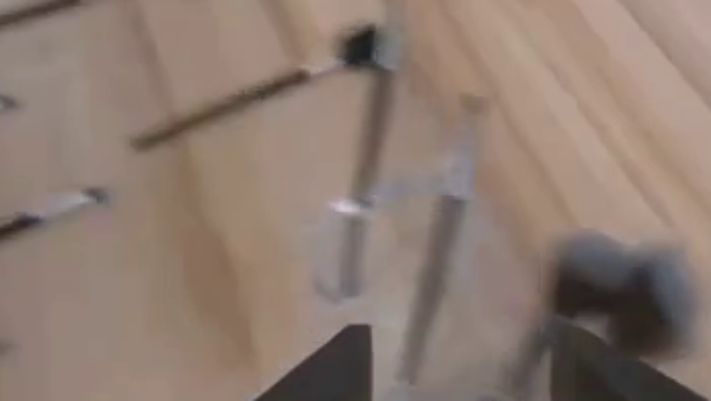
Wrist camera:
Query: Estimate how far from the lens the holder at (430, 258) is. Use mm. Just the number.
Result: 321
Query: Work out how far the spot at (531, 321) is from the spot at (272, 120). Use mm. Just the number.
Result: 178
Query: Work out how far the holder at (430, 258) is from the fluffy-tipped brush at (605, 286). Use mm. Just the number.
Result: 143
